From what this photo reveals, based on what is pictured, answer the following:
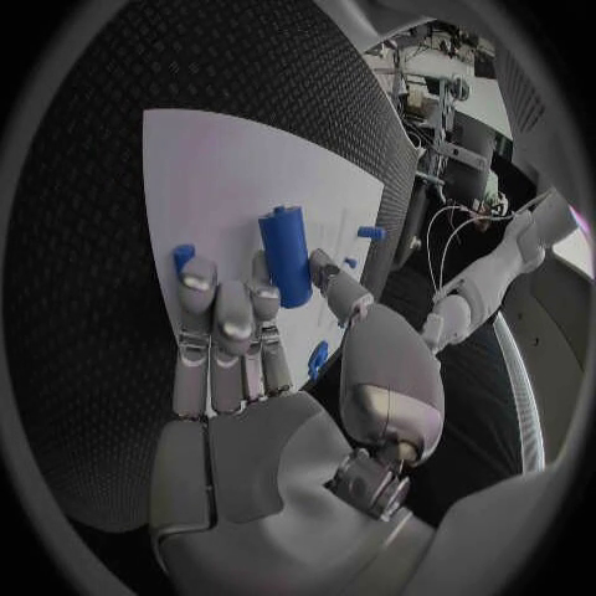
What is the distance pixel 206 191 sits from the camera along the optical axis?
97 millimetres

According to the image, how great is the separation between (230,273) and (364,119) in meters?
0.25

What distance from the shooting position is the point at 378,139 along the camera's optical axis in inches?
8.77

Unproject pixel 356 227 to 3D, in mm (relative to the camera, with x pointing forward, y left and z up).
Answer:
(267, -110, 95)

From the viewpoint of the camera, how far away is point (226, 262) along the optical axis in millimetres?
131

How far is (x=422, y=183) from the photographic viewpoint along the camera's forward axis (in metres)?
1.00

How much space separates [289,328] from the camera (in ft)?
0.79

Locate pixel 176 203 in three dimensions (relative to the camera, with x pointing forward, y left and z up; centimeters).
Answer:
(8.5, 7.5, 4.8)

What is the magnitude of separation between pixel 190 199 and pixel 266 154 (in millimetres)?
66

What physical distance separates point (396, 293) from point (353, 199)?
197.5 cm

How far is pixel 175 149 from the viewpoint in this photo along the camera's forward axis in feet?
0.23

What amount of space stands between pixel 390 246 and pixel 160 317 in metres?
0.66

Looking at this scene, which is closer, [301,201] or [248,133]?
[248,133]

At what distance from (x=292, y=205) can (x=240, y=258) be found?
66mm

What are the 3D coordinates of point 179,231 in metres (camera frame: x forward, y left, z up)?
(0.094, 0.077, 0.035)

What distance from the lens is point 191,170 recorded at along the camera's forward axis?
84mm

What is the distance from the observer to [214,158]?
90mm

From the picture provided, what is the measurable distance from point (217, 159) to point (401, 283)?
2.44m

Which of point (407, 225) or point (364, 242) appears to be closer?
point (364, 242)

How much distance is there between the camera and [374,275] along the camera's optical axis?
0.51m

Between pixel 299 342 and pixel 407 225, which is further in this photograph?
pixel 407 225

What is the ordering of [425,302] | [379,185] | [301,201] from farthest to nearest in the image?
[425,302] > [379,185] > [301,201]

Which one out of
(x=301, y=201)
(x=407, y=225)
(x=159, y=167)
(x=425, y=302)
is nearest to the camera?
(x=159, y=167)
